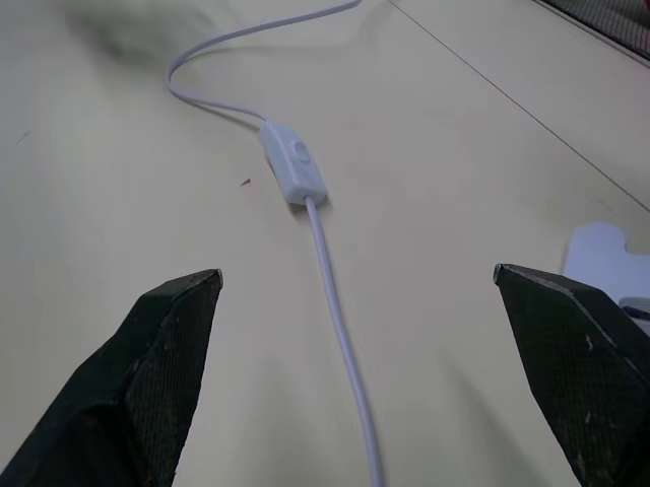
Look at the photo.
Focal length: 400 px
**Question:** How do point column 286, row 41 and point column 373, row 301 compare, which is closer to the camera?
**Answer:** Point column 373, row 301.

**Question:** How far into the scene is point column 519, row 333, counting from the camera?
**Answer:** Roughly 0.092 m.

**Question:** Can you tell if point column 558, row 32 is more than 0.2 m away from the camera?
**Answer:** Yes.

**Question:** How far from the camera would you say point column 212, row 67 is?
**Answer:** Roughly 0.310 m.

